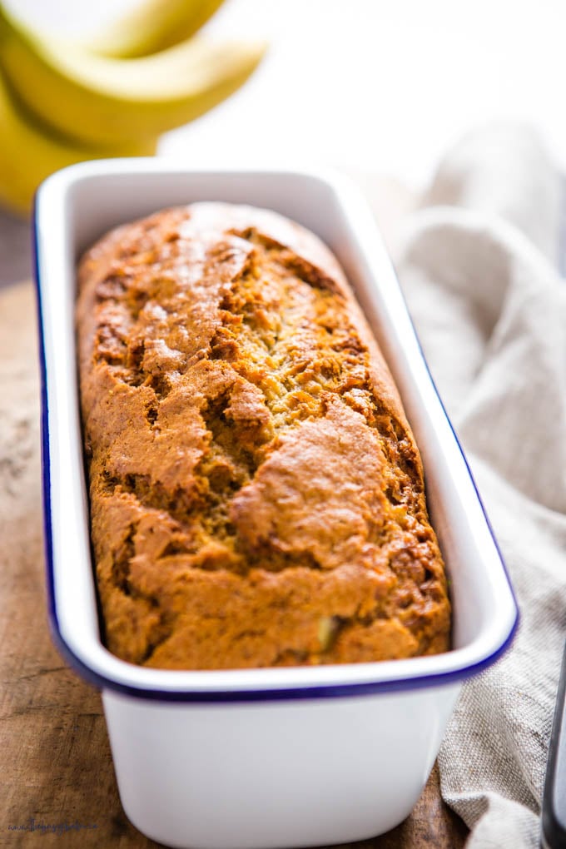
Give me the depth of the blue rim of pan at pixel (240, 692). Round it.
=> 38 cm.
Which one is less deep in the scene, the spot at (273, 295) or the spot at (341, 519)?
=> The spot at (341, 519).
distance camera the baked loaf at pixel (246, 454)
Round it.
=> 46 cm.
How far away from the viewer does the spot at (273, 634) sit? Round it.
=> 42 cm.
Can you tell how far the spot at (374, 728) is from the camera? Round it.
=> 41 cm.
Distance of the spot at (273, 295) relative to the baked loaf at pixel (246, 454)? Round it.
=> 9 cm.
